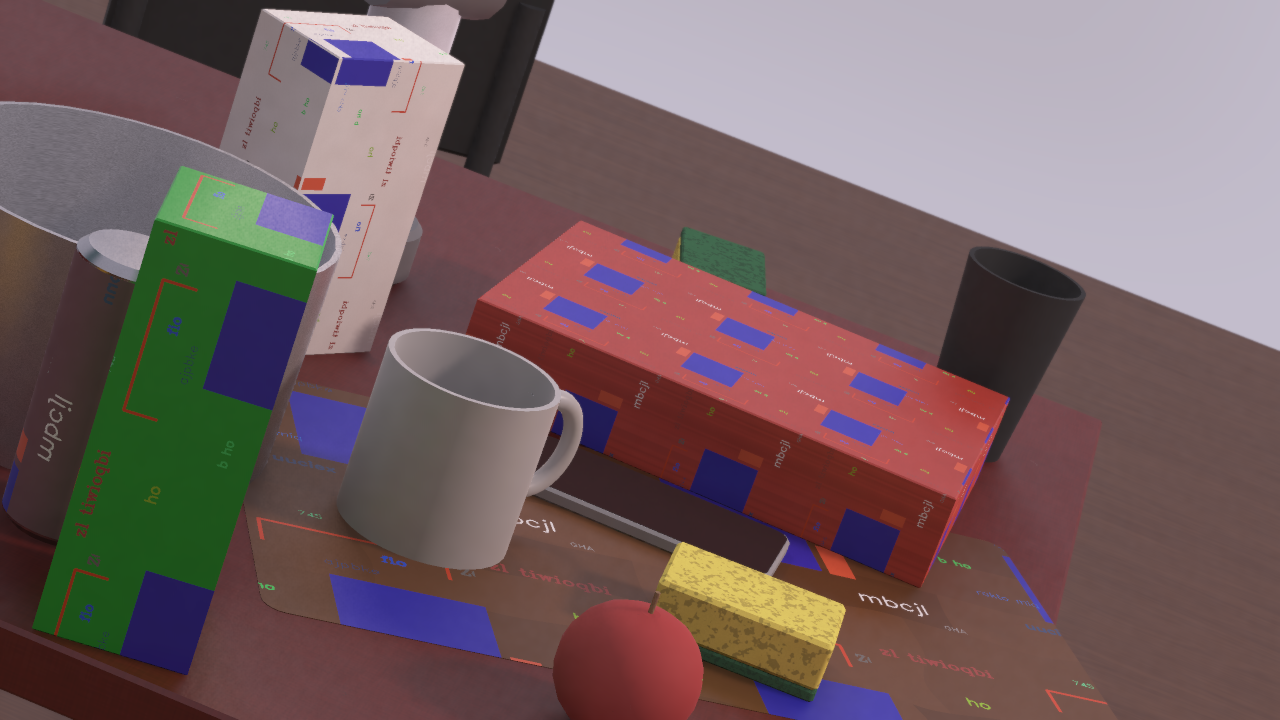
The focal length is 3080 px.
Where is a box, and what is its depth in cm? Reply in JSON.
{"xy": [182, 419], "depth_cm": 123.8}
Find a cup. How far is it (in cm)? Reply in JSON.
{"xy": [1008, 328], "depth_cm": 182.1}
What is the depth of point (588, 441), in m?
1.664
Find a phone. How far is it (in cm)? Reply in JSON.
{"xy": [659, 512], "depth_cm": 159.2}
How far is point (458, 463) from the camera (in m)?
1.441
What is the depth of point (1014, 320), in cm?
181.8
